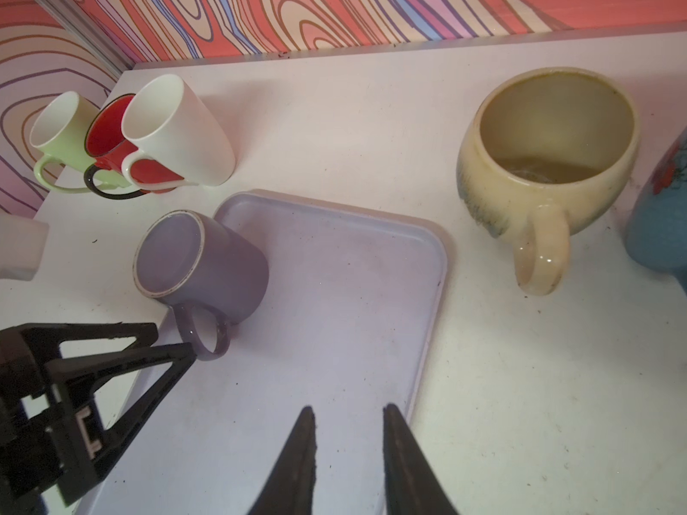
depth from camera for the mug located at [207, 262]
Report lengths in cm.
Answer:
23.3
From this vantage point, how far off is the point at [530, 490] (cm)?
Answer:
18.6
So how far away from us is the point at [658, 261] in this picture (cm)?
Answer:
18.7
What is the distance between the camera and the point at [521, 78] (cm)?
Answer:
19.0
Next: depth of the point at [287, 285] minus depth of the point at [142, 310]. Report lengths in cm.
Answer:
-5.4
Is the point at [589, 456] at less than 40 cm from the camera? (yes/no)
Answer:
yes
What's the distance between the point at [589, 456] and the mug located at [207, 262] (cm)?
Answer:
29.4
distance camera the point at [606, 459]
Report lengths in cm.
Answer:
18.0
